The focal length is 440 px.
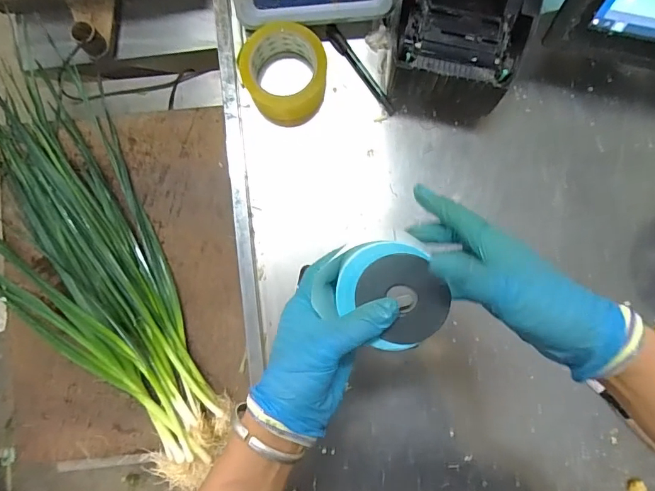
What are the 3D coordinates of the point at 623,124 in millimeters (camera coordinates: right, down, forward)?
(384, -158, 568)

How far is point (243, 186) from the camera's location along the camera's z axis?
0.556 m

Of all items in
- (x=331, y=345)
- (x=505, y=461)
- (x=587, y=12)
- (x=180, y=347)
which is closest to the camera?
(x=331, y=345)

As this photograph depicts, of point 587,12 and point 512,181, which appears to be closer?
point 587,12

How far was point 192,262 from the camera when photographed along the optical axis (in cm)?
76.9

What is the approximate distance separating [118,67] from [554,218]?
835 mm

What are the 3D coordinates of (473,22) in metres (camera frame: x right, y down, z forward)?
(0.164, -0.251, 0.491)

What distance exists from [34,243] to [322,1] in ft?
2.032

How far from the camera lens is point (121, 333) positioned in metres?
0.729

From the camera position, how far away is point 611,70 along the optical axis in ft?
1.874

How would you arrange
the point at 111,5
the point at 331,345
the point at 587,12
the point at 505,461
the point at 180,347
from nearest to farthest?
the point at 331,345, the point at 587,12, the point at 505,461, the point at 180,347, the point at 111,5

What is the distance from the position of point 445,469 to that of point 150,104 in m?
0.829

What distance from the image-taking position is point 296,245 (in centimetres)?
55.9

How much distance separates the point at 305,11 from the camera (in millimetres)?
533

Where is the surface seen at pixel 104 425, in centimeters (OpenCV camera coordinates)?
(-38.1, 30.9, 74.8)

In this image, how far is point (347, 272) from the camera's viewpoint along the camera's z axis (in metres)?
0.326

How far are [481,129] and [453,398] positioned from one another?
0.346m

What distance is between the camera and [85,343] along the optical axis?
0.731 m

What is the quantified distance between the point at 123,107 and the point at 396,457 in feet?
2.550

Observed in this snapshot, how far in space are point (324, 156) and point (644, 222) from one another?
420 millimetres

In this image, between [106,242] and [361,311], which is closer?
[361,311]

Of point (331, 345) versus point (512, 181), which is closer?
point (331, 345)

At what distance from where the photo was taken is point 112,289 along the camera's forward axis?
0.737 metres
